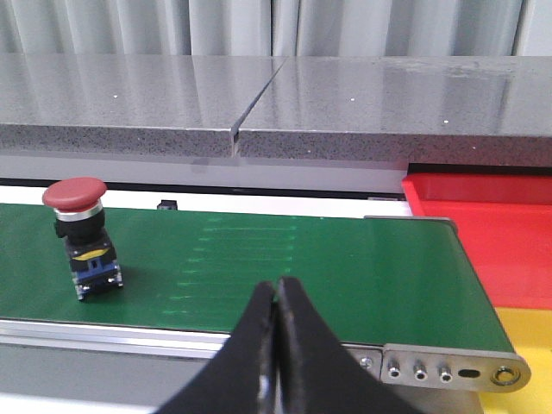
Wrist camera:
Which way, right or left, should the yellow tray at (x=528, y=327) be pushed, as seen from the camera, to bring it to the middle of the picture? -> left
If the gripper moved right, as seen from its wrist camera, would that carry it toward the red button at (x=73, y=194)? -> no
